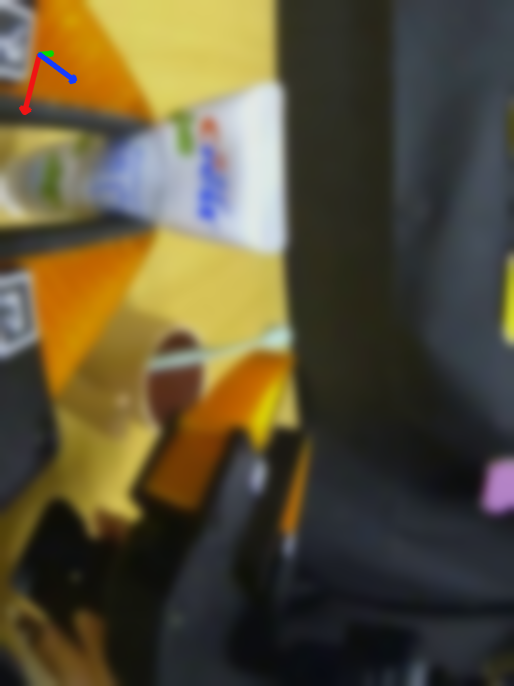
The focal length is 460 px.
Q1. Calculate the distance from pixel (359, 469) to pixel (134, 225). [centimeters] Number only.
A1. 75.6

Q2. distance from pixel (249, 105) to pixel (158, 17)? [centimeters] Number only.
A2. 29.4

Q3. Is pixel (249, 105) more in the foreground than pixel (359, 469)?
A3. yes

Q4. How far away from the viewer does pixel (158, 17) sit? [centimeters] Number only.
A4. 29.8

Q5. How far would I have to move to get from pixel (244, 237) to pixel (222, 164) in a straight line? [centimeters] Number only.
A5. 2.1

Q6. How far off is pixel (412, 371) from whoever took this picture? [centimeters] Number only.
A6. 63.3

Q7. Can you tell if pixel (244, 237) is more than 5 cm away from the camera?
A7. yes

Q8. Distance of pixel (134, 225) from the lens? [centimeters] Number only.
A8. 13.3

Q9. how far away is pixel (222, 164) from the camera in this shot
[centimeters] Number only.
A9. 11.3

